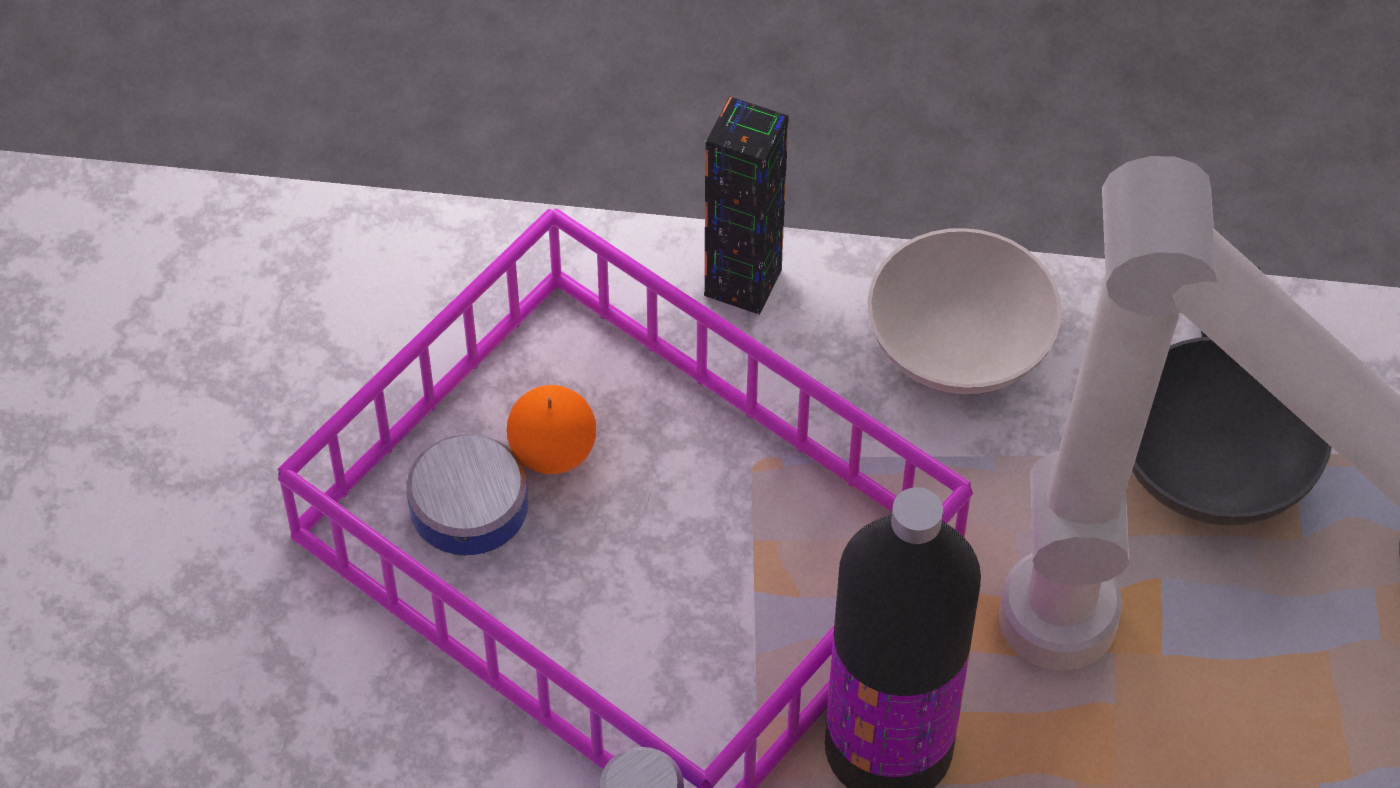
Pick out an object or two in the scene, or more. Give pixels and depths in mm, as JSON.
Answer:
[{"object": "bottle", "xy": [900, 647], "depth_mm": 1870}]

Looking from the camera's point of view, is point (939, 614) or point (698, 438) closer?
point (939, 614)

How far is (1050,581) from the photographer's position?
204.4 cm

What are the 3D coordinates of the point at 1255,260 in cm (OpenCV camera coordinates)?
(61.1, -14.7, 334.6)

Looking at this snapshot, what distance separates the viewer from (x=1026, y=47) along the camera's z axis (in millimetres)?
3511

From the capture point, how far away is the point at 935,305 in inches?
89.42

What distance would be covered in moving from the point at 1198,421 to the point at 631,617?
441 millimetres

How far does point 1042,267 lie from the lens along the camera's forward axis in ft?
7.355

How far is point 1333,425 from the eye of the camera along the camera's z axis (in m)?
1.734

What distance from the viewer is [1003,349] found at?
7.381 feet

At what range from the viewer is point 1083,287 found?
7.501 feet

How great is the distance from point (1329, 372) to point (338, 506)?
70.1cm

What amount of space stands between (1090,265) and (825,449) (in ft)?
0.880

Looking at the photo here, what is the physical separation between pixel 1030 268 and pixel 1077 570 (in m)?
0.327

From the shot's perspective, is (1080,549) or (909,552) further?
(1080,549)

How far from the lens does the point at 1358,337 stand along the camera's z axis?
7.421 feet

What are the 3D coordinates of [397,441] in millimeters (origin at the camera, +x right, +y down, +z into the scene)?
(-219, 34, 2198)
